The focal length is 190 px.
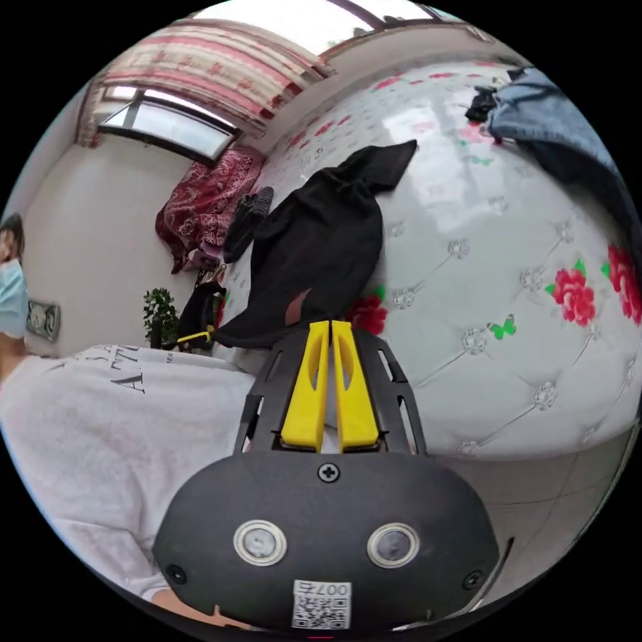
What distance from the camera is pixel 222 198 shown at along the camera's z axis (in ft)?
4.006

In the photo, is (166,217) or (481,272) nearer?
(481,272)

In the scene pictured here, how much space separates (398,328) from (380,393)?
0.757 feet

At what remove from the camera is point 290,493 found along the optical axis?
39 mm

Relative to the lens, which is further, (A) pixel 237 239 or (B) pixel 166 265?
(B) pixel 166 265

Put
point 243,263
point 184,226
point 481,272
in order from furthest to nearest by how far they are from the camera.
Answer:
1. point 184,226
2. point 243,263
3. point 481,272

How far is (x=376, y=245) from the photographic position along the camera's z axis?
31.3cm

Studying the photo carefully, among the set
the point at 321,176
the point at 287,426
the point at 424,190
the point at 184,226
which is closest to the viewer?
the point at 287,426

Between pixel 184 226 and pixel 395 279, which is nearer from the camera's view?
pixel 395 279

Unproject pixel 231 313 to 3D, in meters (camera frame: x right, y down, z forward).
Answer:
(-0.428, -0.071, 0.834)

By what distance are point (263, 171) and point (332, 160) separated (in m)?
1.225

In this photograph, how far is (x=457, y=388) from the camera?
0.202 meters

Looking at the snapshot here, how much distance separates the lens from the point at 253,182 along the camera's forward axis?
52.89 inches

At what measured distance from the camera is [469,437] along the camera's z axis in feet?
0.577

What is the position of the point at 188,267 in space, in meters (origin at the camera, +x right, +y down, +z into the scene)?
(-1.238, -0.572, 1.449)

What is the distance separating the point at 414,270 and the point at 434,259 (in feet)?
0.123

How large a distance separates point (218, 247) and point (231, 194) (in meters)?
0.483

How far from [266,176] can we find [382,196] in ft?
4.336

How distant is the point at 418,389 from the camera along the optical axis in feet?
0.784

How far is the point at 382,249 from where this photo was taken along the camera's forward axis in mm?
334

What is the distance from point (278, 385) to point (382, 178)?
19.76 inches

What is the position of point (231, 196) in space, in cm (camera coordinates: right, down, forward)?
(-76.8, -111.3, 125.6)

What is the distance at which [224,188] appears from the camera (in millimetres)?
1239
